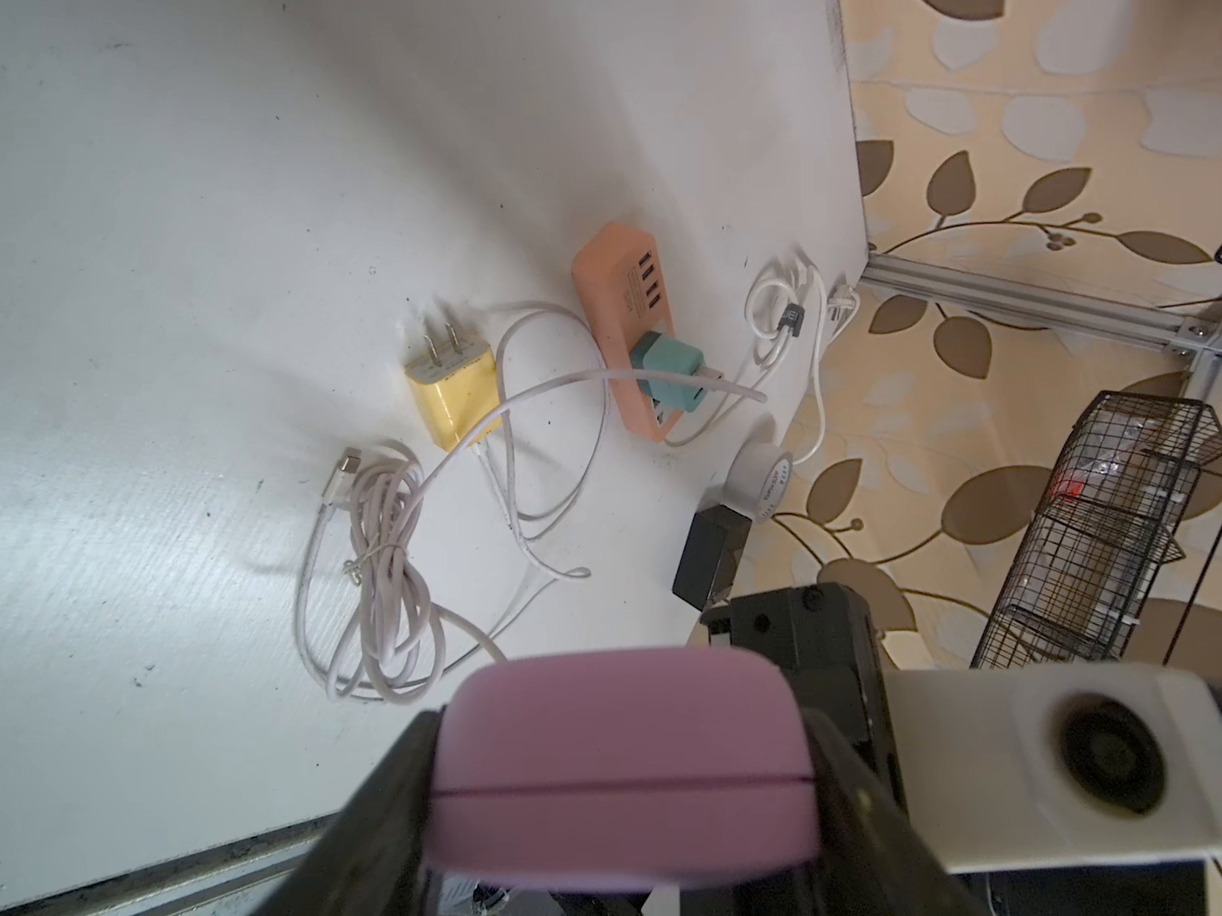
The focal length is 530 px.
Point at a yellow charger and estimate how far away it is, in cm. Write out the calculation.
Pixel: (452, 379)
Opposite edges: (416, 403), (495, 364)
Apparent span = √((495 − 416)² + (403 − 364)²) = 88 px
Physical span ≈ 4.3 cm
Distance from the camera = focal length × physical span / apparent span = 530 × 4.3 / 88 = 25.9 cm
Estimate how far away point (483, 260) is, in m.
0.281
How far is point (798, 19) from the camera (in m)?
0.433
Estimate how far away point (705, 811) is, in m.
0.071
